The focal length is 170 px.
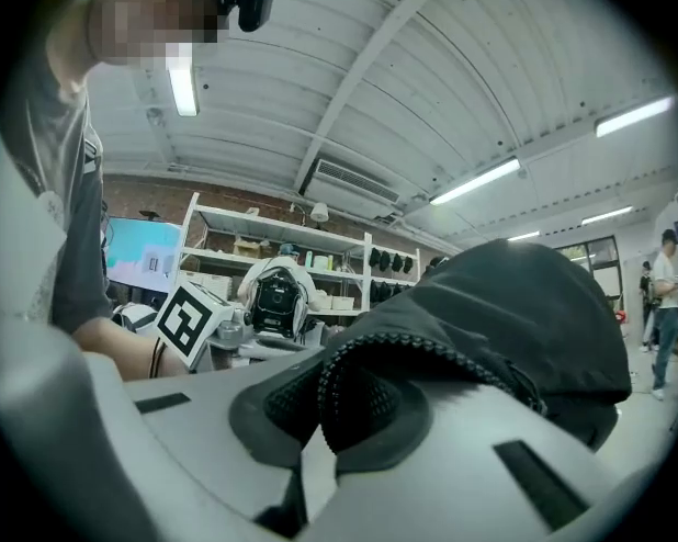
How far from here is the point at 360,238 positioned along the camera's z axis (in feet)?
9.76

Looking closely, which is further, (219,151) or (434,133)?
(219,151)

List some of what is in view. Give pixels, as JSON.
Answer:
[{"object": "clothing", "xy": [528, 318]}]

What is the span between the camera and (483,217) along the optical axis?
2878 mm

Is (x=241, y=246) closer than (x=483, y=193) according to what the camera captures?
Yes

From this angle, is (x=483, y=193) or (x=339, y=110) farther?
(x=483, y=193)

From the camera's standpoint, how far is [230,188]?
6.724ft

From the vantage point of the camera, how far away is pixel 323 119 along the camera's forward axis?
1.22 meters

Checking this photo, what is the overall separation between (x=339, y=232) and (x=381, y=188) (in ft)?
3.28

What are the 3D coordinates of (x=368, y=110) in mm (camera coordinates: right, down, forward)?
(293, -1607, 1240)

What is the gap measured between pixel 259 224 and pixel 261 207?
769 millimetres

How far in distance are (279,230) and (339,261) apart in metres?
1.16

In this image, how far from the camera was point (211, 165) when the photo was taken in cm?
194.3

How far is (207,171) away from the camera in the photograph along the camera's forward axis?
182.4 centimetres

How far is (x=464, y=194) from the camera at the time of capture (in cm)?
231.7

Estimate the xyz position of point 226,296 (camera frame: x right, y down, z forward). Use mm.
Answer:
(-1037, 246, 1359)

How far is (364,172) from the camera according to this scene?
2208 millimetres

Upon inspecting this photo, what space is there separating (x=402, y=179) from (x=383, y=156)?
1.306 ft
